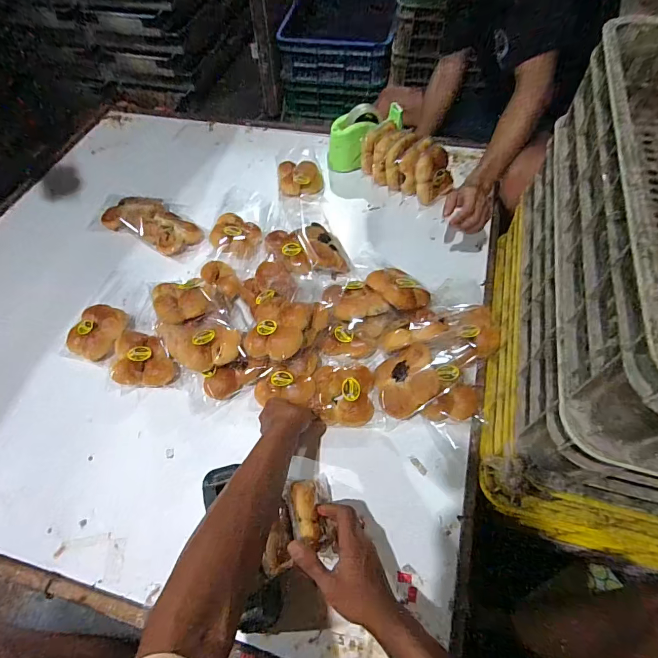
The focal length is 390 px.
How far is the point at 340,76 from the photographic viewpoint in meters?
1.600

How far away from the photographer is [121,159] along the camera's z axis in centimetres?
109.8

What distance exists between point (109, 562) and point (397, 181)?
0.957m

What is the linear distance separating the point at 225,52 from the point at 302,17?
1.215ft

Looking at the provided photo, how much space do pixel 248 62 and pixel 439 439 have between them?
68.73 inches

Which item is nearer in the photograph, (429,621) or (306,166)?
(429,621)

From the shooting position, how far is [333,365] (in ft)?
2.269

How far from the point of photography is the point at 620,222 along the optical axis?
395mm

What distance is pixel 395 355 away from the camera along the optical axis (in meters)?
0.683

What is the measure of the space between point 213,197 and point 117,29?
119.5 cm

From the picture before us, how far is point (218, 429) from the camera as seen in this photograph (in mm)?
655

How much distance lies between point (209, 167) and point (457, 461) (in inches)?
37.49

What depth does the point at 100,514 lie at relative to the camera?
1.893 feet

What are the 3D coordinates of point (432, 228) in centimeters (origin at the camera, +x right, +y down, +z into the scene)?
(23.4, -22.4, 92.1)

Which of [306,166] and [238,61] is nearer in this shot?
[306,166]

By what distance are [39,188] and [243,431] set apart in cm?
90.8

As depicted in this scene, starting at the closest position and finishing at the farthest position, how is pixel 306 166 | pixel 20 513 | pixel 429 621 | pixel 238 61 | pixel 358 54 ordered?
pixel 429 621
pixel 20 513
pixel 306 166
pixel 358 54
pixel 238 61

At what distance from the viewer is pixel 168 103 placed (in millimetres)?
1770

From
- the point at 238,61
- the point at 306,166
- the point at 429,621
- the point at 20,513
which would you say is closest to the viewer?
the point at 429,621

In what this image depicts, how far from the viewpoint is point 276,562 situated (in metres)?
0.466

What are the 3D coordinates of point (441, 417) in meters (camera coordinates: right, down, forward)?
(0.187, 0.150, 0.654)

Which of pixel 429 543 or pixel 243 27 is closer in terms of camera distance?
pixel 429 543

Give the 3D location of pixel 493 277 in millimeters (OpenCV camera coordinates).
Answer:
(338, -102, 839)
